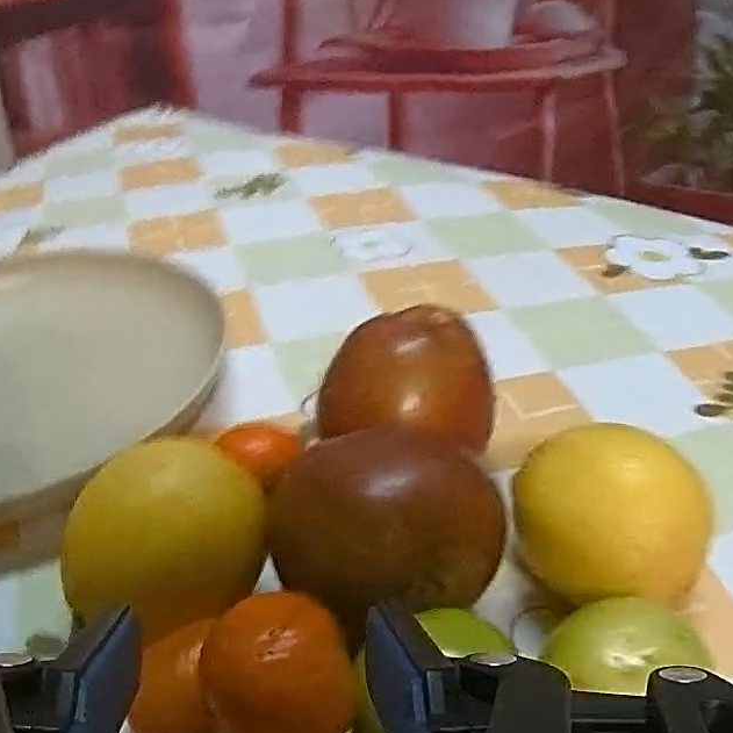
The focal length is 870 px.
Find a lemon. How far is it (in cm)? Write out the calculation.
Location: (165, 536)
Opposite edges: (75, 503), (259, 573)
Span in the image = √((259 − 75)² + (573 − 503)²) = 197 px
Physical span ≈ 5.5 cm
Distance from the camera = focal length × physical span / span in the image = 870 × 5.5 / 197 = 24.3 cm
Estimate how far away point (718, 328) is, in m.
0.366
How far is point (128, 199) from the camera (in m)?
0.556
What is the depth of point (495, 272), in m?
0.427
